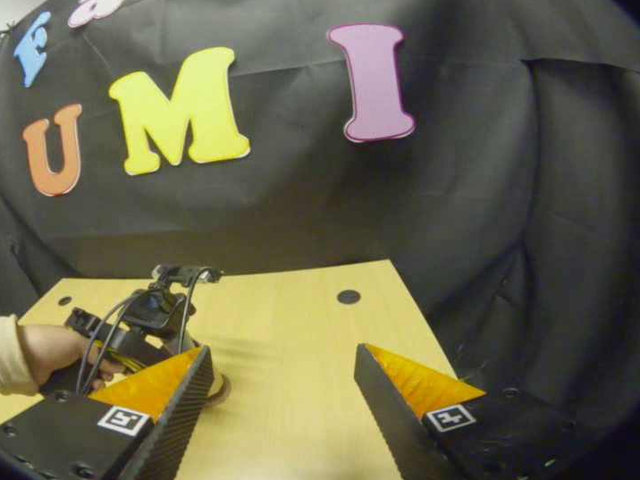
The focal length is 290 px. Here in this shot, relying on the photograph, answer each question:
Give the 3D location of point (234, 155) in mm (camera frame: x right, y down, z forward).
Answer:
(-195, -221, 622)

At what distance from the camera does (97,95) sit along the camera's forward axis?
0.520 metres

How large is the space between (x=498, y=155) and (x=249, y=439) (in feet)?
2.756

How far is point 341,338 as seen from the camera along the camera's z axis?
52.8 centimetres

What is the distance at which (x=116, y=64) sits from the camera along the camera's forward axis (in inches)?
19.26

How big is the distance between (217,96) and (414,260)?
2.246 feet

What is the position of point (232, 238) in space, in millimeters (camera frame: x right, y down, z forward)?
(-220, -4, 709)

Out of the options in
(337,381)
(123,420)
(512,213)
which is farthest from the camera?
(512,213)

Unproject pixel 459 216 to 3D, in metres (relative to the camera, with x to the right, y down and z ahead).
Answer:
(0.366, -0.063, 0.687)

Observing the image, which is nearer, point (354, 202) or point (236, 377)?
point (236, 377)

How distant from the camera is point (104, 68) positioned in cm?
48.7

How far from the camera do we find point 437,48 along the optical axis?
485 mm

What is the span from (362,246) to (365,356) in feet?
1.983

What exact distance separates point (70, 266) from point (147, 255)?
377 millimetres

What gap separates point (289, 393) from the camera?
1.347 feet

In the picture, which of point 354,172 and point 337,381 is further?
point 354,172

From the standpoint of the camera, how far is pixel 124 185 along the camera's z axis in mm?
634

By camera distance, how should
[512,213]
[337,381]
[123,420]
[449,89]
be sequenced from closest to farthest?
[123,420] → [337,381] → [449,89] → [512,213]

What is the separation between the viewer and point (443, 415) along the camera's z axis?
7.3 centimetres

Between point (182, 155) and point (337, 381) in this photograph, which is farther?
point (182, 155)

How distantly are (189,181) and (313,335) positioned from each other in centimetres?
50.0

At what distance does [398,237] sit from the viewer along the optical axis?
723 mm

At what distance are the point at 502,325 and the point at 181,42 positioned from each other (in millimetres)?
1310
